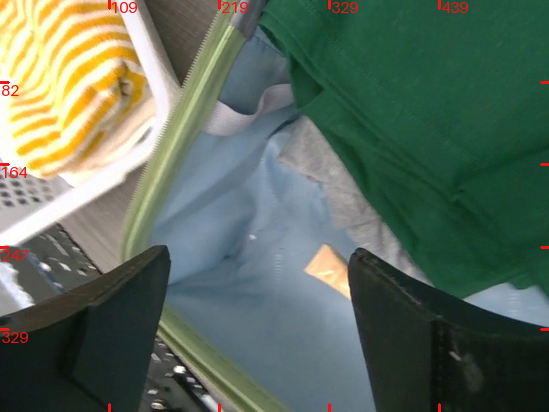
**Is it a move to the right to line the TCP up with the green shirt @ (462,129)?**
Yep.

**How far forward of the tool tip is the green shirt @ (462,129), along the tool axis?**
~8.9 cm.

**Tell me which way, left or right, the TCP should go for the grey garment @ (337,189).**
Right.

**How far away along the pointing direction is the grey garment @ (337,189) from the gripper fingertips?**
~10.1 cm.

